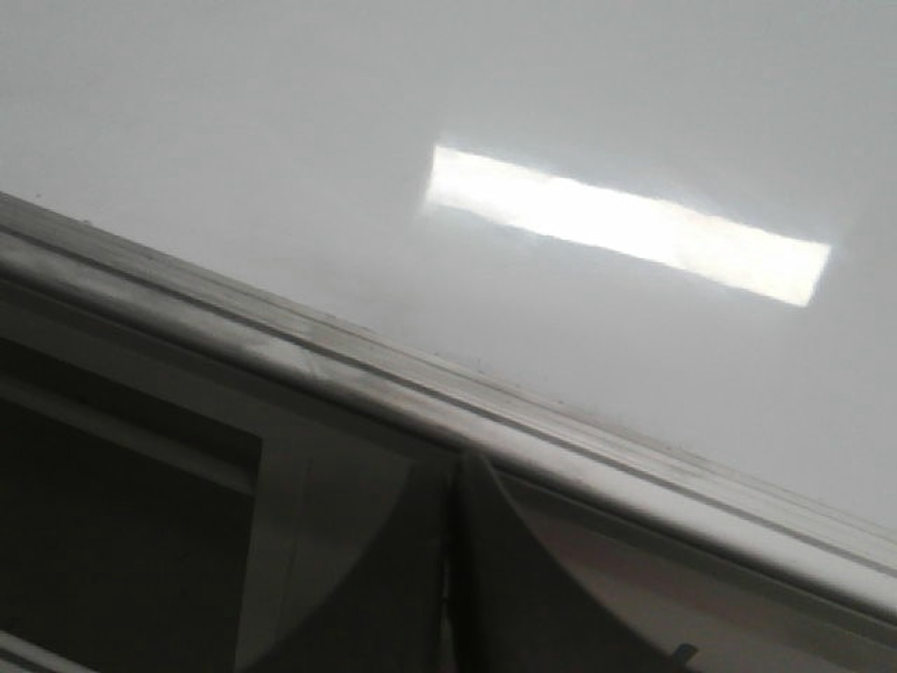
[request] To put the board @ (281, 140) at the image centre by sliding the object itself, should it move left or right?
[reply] right
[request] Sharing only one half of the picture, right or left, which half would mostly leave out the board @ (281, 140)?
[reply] right
